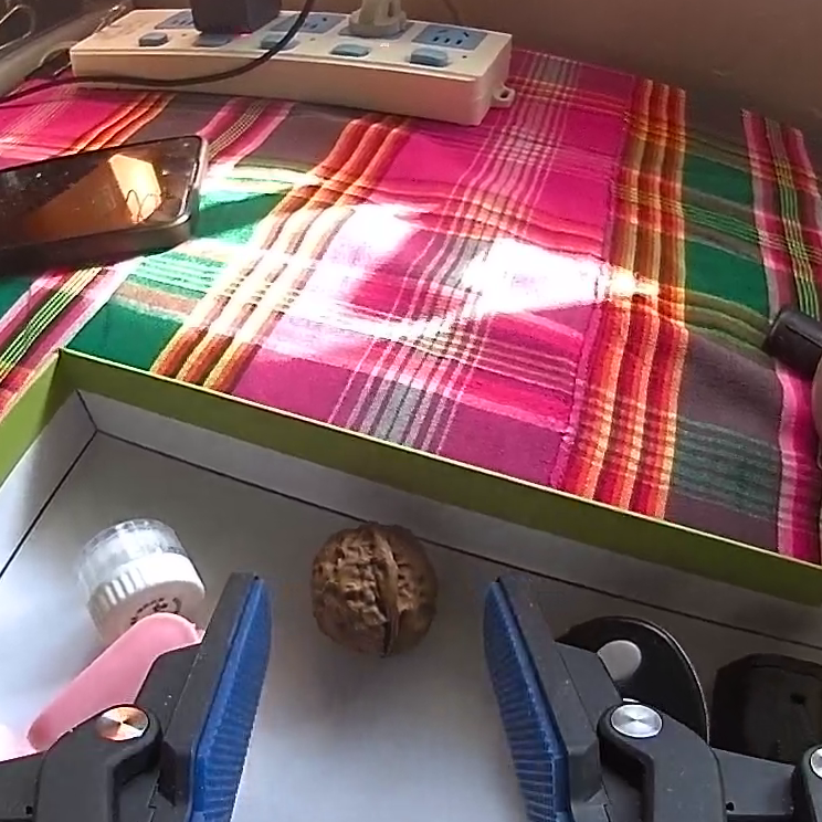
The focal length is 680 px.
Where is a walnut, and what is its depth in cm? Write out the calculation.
Pixel: (373, 604)
Opposite edges: (367, 653), (380, 523)
Span in pixels = √((380 - 367)² + (653 - 523)²) = 131 px
True span ≈ 2.8 cm
Distance = focal length · true span / span in pixels = 680 · 2.8 / 131 = 14.5 cm
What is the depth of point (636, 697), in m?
0.120
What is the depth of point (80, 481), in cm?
18.0
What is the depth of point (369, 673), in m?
0.147
